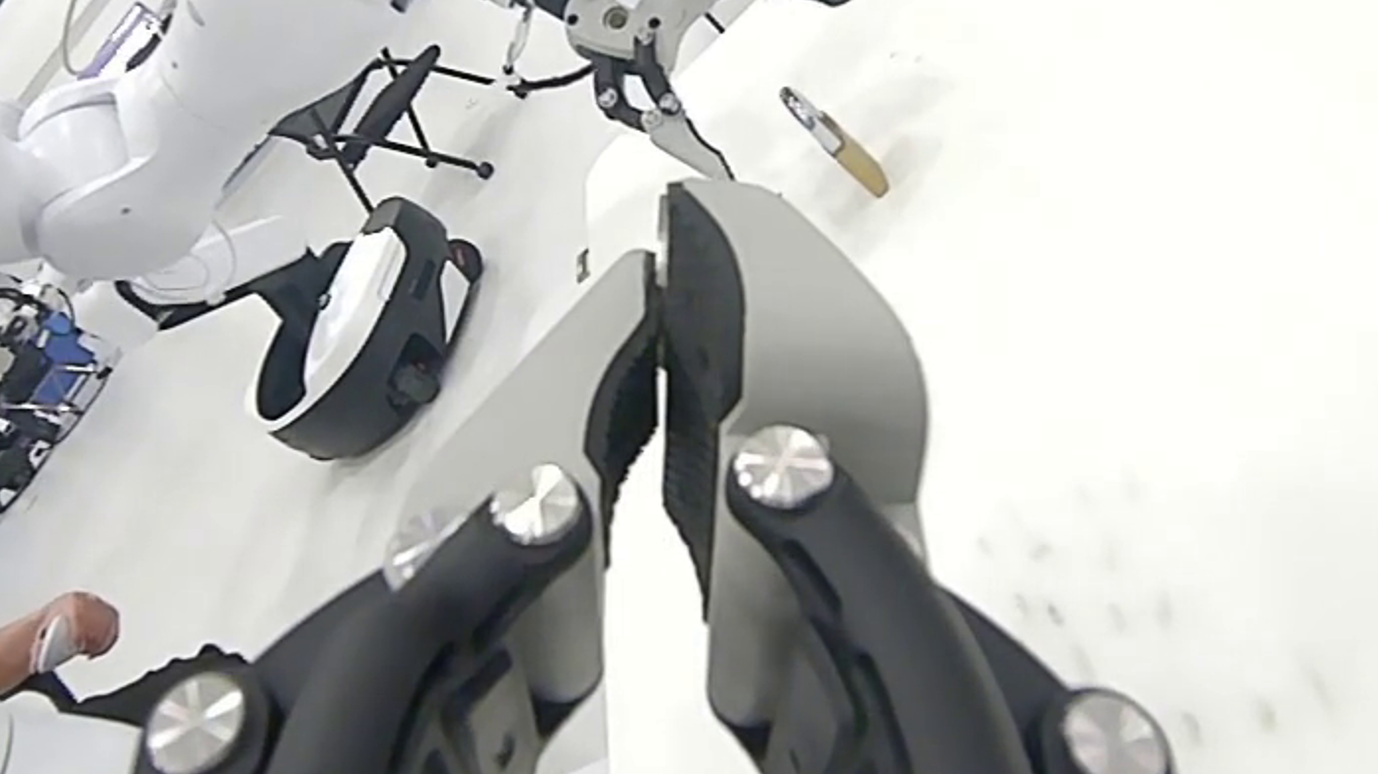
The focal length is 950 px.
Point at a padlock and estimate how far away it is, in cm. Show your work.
Location: (843, 151)
Opposite edges: (786, 90), (887, 192)
Apparent size = √((887 − 786)² + (192 − 90)²) = 144 px
True size ≈ 6.8 cm
Depth = focal length × true size ÷ apparent size = 950 × 6.8 ÷ 144 = 44.9 cm
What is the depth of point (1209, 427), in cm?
26.0
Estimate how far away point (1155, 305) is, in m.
0.30
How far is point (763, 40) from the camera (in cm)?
64.9
